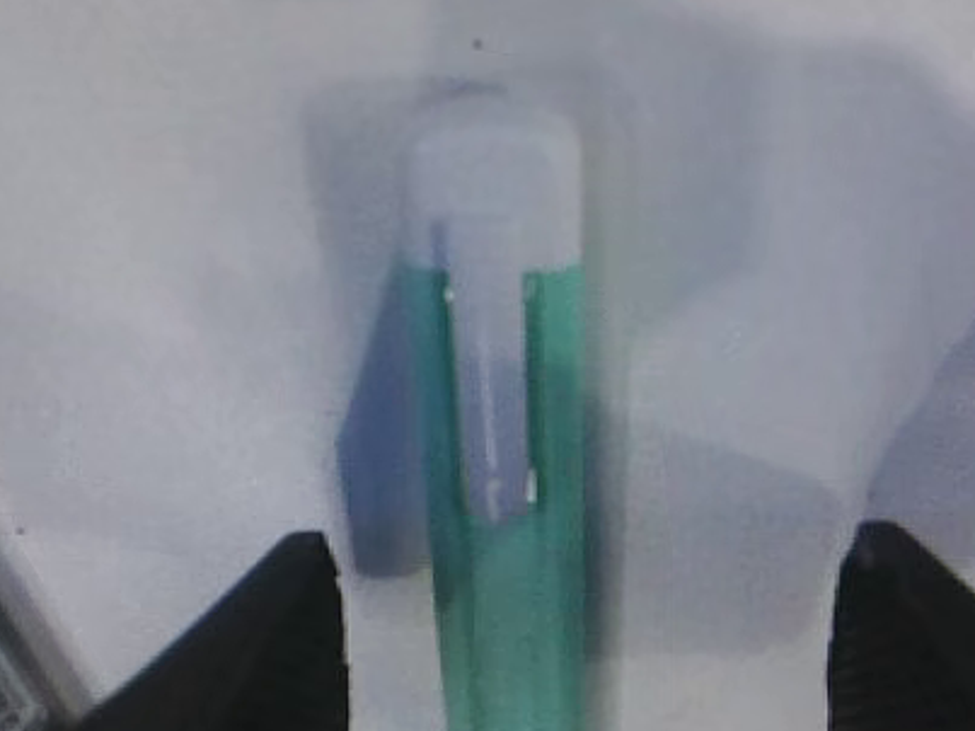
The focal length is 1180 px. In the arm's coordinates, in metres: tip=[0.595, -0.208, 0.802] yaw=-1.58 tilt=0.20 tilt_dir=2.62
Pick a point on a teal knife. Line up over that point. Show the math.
Teal knife: pixel (509, 654)
Spot straight below the gripper: (578, 564)
Error right in the picture ≈ -0.006 m
Error up in the picture ≈ -0.007 m
Picture right, in the arm's axes = (cos(yaw), sin(yaw)) = (cos(-1.58), sin(-1.58)) = (-0.009, -1.000)
Picture up, in the arm's axes = (-sin(yaw), cos(yaw)) = (1.000, -0.009)
Move = error right × picture right + error up × picture up = -0.006 × (-0.009, -1.000) + (-0.007) × (1.000, -0.009) = (-0.007, 0.006) m
Goal = tip + move = (0.595, -0.208) + (-0.007, 0.006) = (0.588, -0.202) m
Length of the move = √((-0.007)² + 0.006²) = 0.009 m
Lined up before moving (within 0.02 m)? 0.009 < 0.02, so yes
